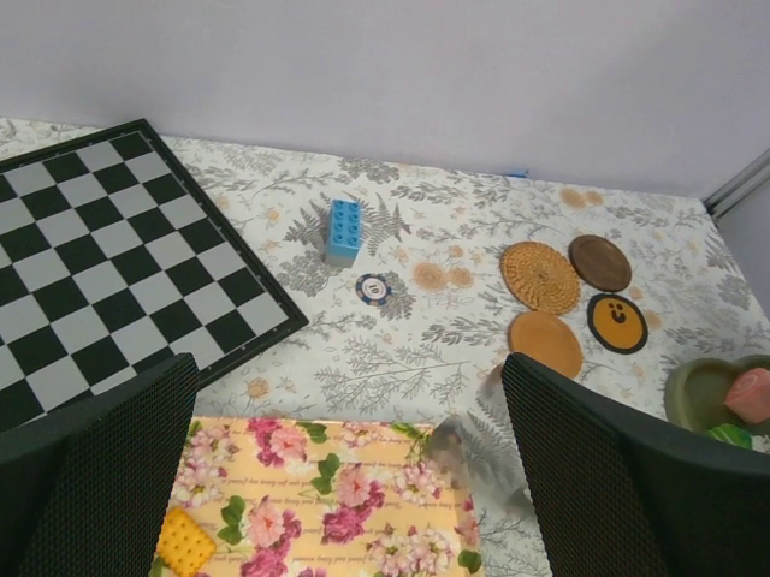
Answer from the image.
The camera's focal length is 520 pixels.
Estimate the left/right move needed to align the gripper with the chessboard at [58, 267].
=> left: 11 inches
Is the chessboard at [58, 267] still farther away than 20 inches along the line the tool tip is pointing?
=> no
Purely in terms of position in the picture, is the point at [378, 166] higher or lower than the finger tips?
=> higher
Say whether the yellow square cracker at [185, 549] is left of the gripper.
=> yes
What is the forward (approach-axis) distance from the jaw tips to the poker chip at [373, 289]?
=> 11 inches
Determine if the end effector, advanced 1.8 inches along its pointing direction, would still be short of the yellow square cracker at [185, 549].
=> no
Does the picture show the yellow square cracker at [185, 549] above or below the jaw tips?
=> below
